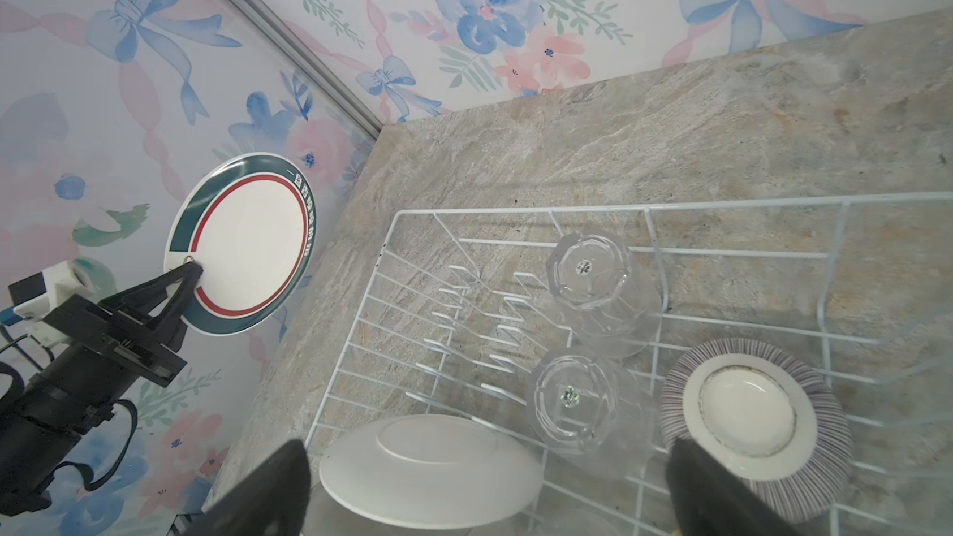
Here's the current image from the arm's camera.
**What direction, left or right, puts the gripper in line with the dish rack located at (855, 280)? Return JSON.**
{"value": "right"}

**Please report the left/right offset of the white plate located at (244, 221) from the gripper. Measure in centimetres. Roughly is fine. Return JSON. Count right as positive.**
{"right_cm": -26}

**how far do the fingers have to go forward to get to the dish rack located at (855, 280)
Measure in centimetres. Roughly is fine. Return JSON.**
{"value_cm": 19}

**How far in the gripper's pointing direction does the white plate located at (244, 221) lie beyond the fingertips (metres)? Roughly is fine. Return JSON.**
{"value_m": 0.32}

